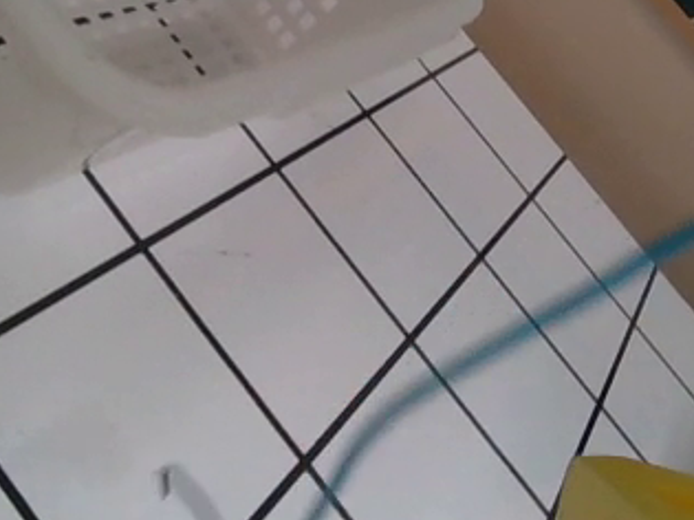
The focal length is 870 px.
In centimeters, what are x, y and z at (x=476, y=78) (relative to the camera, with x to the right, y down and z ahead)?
(9.0, -12.7, 61.4)

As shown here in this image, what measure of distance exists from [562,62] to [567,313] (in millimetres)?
241

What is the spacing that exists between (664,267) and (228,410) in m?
0.485

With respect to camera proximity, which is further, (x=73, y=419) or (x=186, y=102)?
(x=73, y=419)

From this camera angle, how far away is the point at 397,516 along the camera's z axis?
34.8 cm

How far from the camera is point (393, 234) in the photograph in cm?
44.4

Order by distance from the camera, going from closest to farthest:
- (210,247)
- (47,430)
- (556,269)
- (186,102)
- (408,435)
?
1. (186,102)
2. (47,430)
3. (210,247)
4. (408,435)
5. (556,269)

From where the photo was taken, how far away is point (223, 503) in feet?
0.966

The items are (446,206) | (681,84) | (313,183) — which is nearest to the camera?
(313,183)

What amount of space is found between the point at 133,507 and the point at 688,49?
1.745 ft

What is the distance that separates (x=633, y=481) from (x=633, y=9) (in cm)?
61.8

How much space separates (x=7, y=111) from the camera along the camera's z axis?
0.786ft

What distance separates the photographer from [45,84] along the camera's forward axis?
0.204m

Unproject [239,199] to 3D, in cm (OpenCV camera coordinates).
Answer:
(-4.7, -2.7, 37.7)

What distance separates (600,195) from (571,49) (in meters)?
0.116

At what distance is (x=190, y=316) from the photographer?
1.064 ft

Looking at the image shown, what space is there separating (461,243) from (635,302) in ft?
0.561

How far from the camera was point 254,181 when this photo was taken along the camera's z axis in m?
0.389

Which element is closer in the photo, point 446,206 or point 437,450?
point 437,450

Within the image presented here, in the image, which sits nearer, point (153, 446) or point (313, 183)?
point (153, 446)

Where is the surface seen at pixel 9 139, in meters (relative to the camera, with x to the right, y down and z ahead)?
(-0.101, -0.036, 0.250)

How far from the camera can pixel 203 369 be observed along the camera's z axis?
316 millimetres

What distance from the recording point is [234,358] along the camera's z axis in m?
0.330
